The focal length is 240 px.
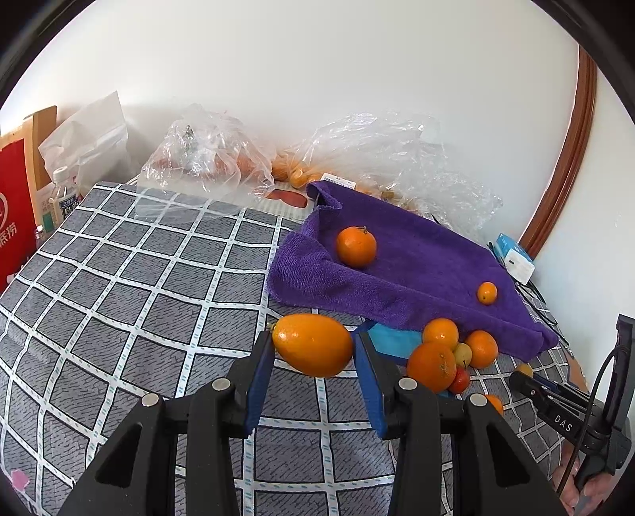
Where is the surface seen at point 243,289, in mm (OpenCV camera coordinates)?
(-53, 11, 181)

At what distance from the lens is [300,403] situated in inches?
5.10

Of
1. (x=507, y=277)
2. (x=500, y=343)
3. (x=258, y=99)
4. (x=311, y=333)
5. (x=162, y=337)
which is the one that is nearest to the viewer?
(x=311, y=333)

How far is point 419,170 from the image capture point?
1.364ft

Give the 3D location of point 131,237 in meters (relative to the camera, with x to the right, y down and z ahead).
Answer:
(-0.174, -0.037, 0.185)

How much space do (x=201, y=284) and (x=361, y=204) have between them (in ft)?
0.829

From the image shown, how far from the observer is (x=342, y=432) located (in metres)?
0.122

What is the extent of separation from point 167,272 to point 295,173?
0.280 meters

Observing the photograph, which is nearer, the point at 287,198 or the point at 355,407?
the point at 355,407

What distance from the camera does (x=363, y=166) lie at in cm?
40.6

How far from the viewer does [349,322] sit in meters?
0.191

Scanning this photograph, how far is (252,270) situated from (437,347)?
0.160m

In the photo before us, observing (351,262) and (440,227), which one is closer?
(351,262)

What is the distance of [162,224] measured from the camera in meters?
0.210

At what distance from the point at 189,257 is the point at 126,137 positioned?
14.73 inches

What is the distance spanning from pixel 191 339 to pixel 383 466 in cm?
14.2

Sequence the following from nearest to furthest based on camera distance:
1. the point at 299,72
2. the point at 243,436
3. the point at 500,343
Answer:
the point at 243,436 → the point at 500,343 → the point at 299,72

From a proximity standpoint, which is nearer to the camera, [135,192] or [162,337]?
[162,337]

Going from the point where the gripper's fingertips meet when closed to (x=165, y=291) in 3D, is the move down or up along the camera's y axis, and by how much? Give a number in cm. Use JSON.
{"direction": "up", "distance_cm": 2.3}

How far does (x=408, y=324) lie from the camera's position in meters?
0.199

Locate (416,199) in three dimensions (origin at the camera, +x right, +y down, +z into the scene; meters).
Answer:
(0.186, -0.138, 0.399)

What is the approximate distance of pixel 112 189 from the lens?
0.206 meters

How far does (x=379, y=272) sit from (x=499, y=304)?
21.7 cm

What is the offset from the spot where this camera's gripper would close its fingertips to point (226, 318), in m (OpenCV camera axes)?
(-0.060, -0.005, 0.028)

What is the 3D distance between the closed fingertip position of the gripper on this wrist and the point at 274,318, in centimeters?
4.8

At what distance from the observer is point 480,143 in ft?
1.333

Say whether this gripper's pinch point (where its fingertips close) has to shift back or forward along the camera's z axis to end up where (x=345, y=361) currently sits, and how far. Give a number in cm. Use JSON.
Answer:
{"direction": "back", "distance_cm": 1.9}
